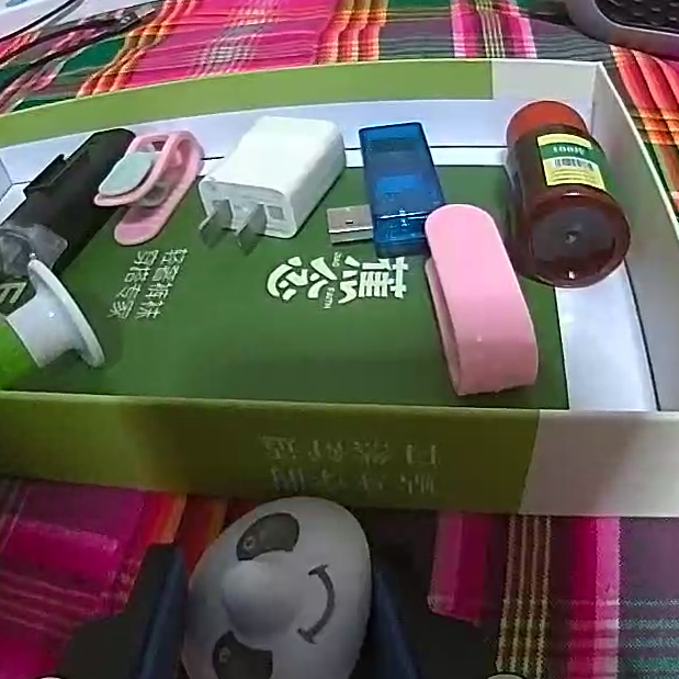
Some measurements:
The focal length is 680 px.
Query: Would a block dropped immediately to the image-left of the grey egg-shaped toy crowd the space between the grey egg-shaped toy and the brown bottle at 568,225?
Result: no
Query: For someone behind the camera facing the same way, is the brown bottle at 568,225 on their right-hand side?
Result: yes
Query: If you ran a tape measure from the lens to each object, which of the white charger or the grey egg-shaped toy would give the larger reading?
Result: the white charger
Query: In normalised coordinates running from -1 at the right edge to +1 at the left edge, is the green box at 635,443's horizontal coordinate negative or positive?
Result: negative
